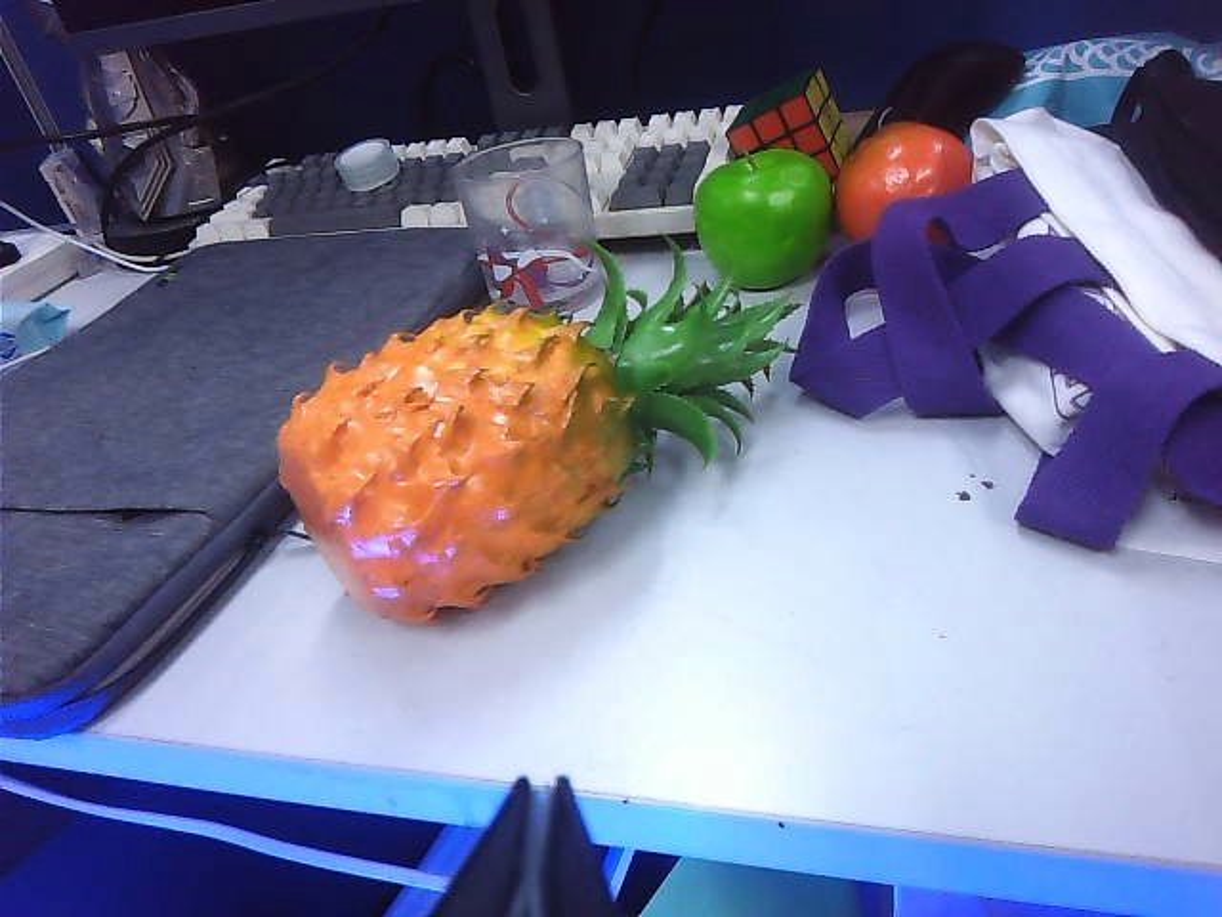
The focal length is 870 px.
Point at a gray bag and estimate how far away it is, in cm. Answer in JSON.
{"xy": [153, 440], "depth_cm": 44.9}
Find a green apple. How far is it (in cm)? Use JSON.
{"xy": [766, 214], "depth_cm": 48.6}
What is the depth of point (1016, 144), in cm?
41.4
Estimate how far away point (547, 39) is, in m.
0.67
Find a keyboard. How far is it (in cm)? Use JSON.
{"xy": [430, 184], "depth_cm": 66.6}
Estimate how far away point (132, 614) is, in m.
0.33
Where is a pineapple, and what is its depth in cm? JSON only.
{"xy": [466, 461], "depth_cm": 29.1}
